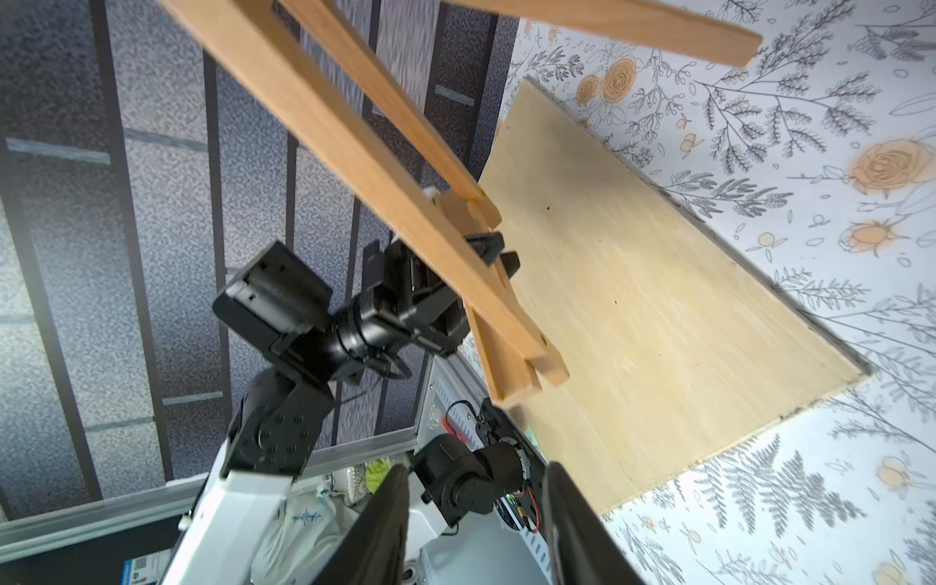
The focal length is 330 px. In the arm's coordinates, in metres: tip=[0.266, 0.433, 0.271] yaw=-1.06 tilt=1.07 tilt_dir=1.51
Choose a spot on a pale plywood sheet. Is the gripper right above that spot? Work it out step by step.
Pale plywood sheet: at (693, 360)
Going straight down, the gripper lands at: (775, 381)
Gap right in the picture ≈ -0.053 m
Gap up in the picture ≈ 0.008 m
Picture right, in the arm's axes = (cos(yaw), sin(yaw)) = (cos(-1.06), sin(-1.06)) = (0.489, -0.872)
Picture up, in the arm's axes = (-sin(yaw), cos(yaw)) = (0.872, 0.489)
Move = gap right × picture right + gap up × picture up = -0.053 × (0.489, -0.872) + 0.008 × (0.872, 0.489) = (-0.019, 0.050) m
Target = tip + move = (0.266, 0.433) + (-0.019, 0.050) = (0.247, 0.483) m
Distance to move = √((-0.019)² + 0.050²) = 0.053 m
Lined up (within 0.02 m)? 0.053 ≥ 0.02, so no
